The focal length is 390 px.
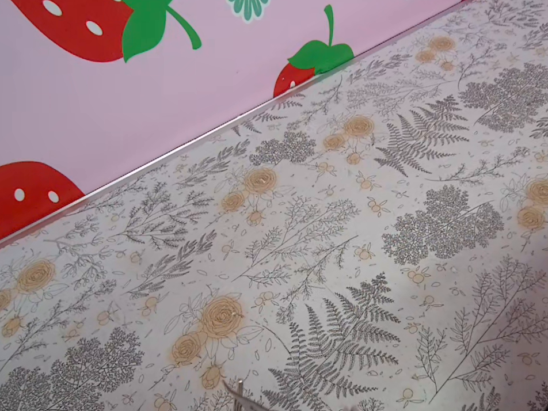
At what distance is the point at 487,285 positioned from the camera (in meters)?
0.335

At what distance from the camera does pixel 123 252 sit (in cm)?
46.3

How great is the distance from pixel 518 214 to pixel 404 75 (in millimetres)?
275

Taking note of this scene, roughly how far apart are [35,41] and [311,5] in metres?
0.325

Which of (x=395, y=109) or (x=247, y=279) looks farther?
(x=395, y=109)

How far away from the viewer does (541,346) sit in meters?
0.287

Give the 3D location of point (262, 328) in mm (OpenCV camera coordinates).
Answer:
(-10, 111, 363)

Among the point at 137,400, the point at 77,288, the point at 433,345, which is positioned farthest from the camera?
the point at 77,288

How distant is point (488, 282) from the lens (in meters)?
0.337

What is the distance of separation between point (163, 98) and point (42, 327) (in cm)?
28.6

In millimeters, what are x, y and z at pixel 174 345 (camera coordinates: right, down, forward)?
(-91, 125, 374)

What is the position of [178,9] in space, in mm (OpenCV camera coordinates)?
(-100, -202, 509)

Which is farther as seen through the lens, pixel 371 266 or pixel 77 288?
pixel 77 288

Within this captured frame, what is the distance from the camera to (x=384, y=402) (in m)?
0.292

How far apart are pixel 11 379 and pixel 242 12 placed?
45.4 cm

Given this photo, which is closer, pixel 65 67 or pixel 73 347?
pixel 73 347

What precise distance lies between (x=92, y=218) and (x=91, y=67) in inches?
6.15

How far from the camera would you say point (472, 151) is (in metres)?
0.449

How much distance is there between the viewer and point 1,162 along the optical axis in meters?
0.504

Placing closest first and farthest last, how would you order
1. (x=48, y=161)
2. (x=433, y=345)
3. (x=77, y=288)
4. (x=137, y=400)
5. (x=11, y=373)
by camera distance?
(x=433, y=345), (x=137, y=400), (x=11, y=373), (x=77, y=288), (x=48, y=161)

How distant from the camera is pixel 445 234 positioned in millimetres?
383

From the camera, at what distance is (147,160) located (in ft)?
1.908

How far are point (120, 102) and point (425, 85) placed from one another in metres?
0.395
